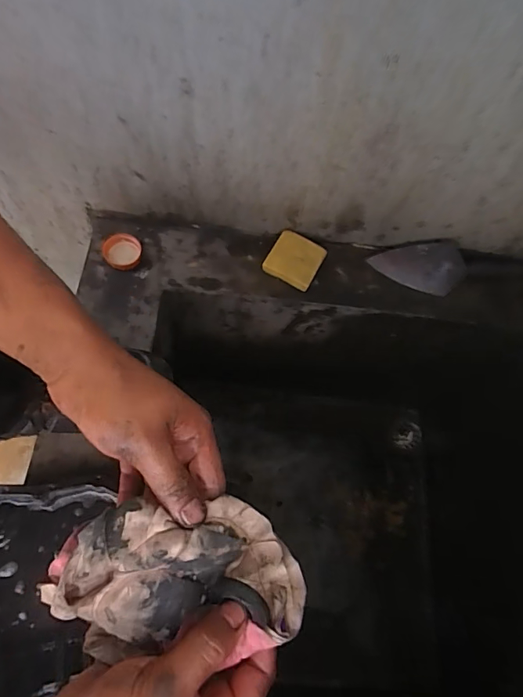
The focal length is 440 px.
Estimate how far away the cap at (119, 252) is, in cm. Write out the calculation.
Edge pixels: (101, 251), (142, 251)
True size ≈ 6.2 cm
Apparent size = 142 - 101 = 41 px
Depth = focal length · true size / apparent size = 440 · 6.2 / 41 = 66.5 cm
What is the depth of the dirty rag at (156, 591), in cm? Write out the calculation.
Edge pixels: (40, 591), (303, 576)
True size ≈ 15.8 cm
Apparent size = √((303 - 40)² + (591 - 576)²) = 263 px
Depth = focal length · true size / apparent size = 440 · 15.8 / 263 = 26.4 cm
